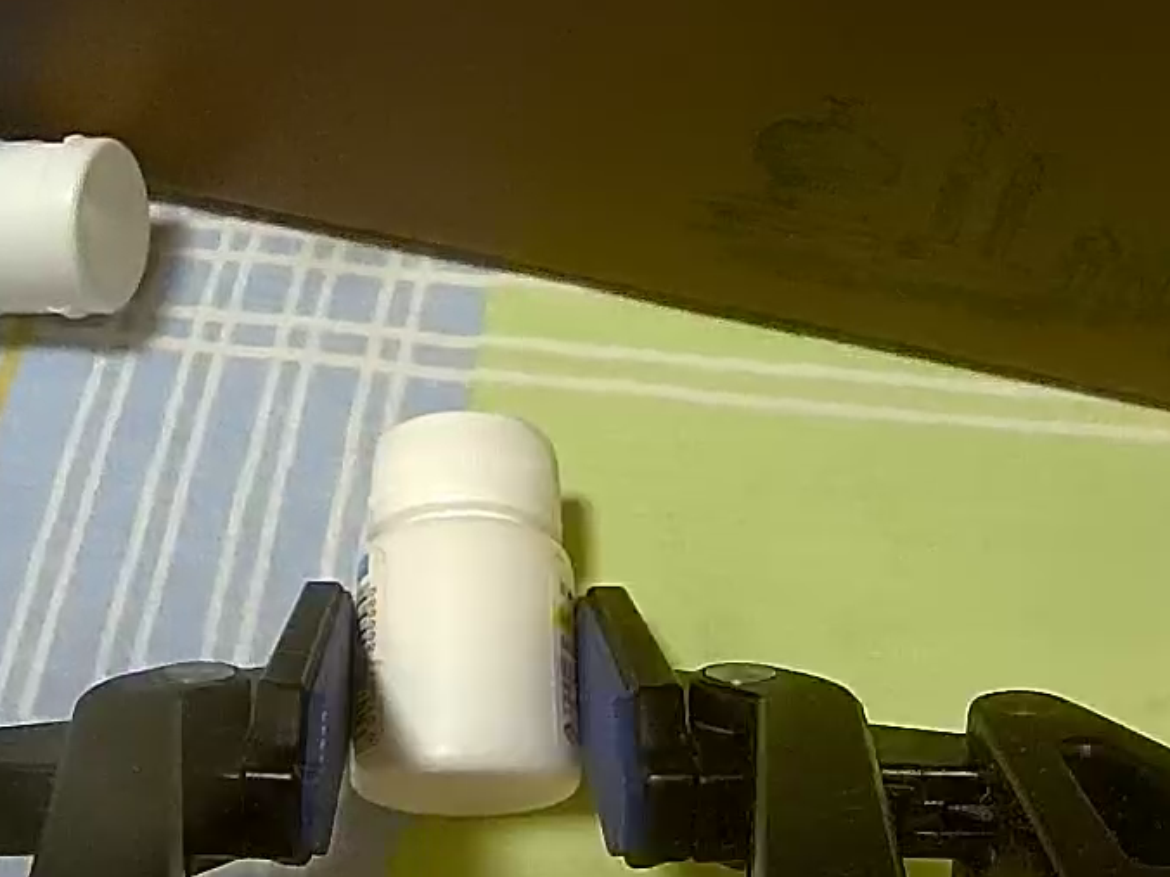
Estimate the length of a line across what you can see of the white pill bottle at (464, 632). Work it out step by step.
Actual size ≈ 4.5 cm
Edge pixels: (464, 410), (464, 813)
Size in pixels = 813 − 410 = 403 px
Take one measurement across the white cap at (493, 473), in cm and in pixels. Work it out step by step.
Actual size ≈ 2.1 cm
Edge pixels: (375, 466), (558, 478)
Size in pixels = √((558 − 375)² + (478 − 466)²) = 183 px
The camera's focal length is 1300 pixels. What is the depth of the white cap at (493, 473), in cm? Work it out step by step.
Distance from the camera = focal length × actual size / size in pixels = 1300 × 2.1 / 183 = 14.9 cm
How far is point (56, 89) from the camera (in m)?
0.198
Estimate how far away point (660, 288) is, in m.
0.197
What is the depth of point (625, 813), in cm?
9.9
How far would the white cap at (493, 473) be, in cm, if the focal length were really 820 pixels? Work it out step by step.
Distance from the camera = focal length × actual size / size in pixels = 820 × 2.1 / 183 = 9.4 cm
